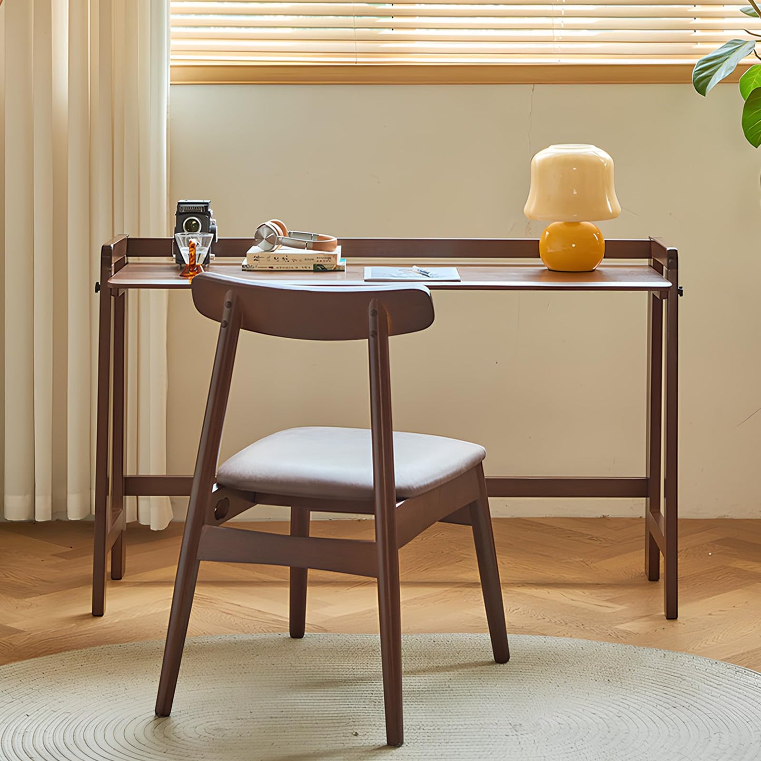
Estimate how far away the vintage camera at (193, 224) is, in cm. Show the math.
Opposite edges: (205, 200), (204, 265)
Physical size across the view ≈ 15.0 cm
Size in the image = √((205 - 204)² + (265 - 200)²) = 65 px
Focal length ≈ 1960 px
Depth = focal length × physical size / size in the image = 1960 × 15.0 / 65 = 452.3 cm
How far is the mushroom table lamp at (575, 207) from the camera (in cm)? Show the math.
Opposite edges: (571, 144), (571, 272)
Physical size across the view ≈ 28.5 cm
Size in the image = 272 - 144 = 128 px
Depth = focal length × physical size / size in the image = 1960 × 28.5 / 128 = 436.4 cm
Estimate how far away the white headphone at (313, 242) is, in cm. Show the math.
Opposite edges: (253, 239), (336, 239)
Physical size across the view ≈ 19.3 cm
Size in the image = 336 - 253 = 83 px
Depth = focal length × physical size / size in the image = 1960 × 19.3 / 83 = 455.8 cm
